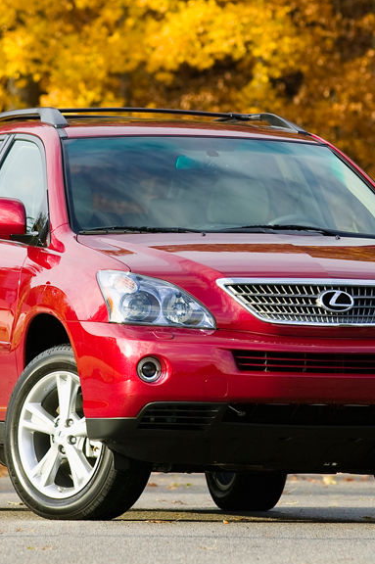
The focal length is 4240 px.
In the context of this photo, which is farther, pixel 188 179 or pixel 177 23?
pixel 177 23

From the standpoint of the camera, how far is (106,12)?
55.8m

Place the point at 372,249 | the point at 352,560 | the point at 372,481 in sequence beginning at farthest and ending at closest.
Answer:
the point at 372,481, the point at 372,249, the point at 352,560

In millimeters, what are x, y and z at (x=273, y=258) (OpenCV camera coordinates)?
(394, -105, 19374)

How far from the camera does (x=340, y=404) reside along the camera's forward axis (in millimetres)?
18913

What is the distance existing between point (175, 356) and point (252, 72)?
144ft

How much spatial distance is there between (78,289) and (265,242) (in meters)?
1.15

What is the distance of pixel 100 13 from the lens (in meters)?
57.6

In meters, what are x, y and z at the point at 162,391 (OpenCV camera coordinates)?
(-0.11, 0.48, 18.56)

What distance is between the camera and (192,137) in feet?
71.3

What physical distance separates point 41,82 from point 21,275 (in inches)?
1473

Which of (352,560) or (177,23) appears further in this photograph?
(177,23)

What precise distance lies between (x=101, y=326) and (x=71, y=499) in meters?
1.12

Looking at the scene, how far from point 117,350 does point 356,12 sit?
1824 inches

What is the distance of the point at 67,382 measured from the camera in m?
19.5

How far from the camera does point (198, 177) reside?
21151mm

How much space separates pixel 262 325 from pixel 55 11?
36005mm

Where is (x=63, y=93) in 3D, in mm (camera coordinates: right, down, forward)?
(-1577, -2390, 53730)

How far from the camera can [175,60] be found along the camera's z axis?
52.8 meters

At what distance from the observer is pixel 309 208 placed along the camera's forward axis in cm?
2152

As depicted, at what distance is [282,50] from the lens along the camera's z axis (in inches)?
2109

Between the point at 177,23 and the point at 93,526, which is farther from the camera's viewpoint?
the point at 177,23

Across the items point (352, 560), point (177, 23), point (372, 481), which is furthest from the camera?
point (177, 23)
